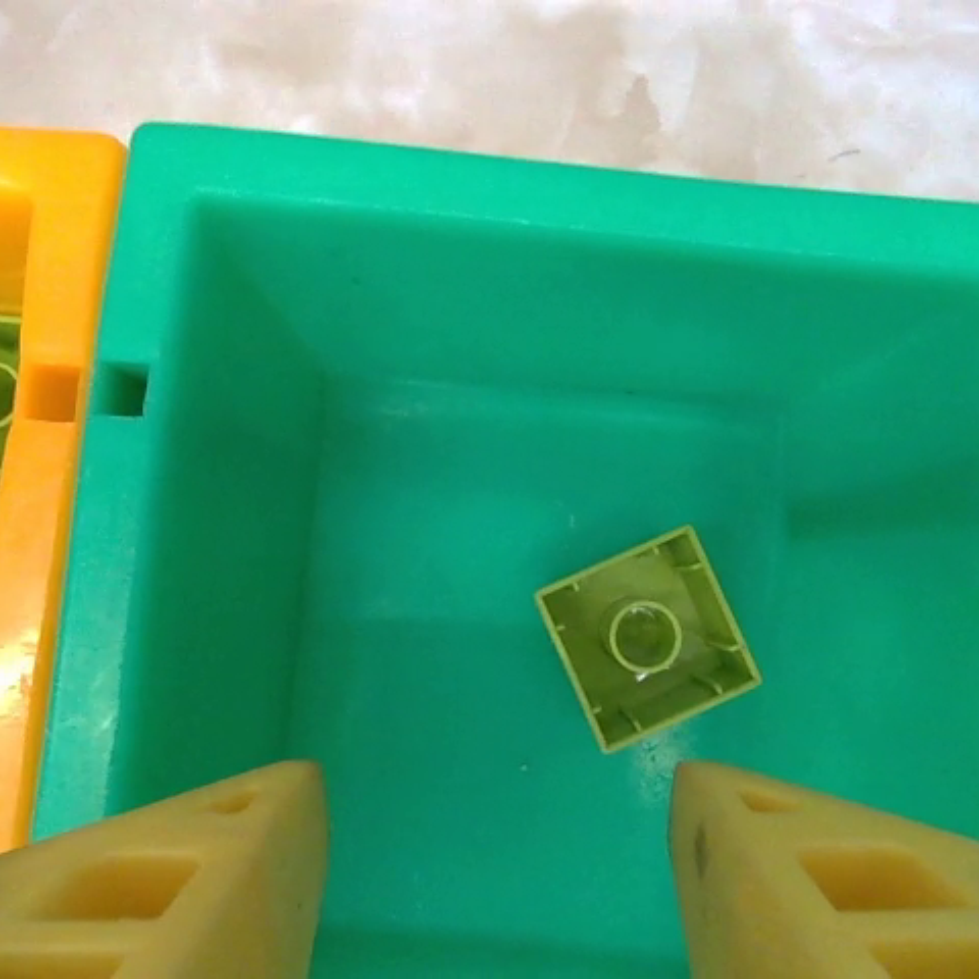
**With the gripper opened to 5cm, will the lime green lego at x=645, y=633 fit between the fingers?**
Yes

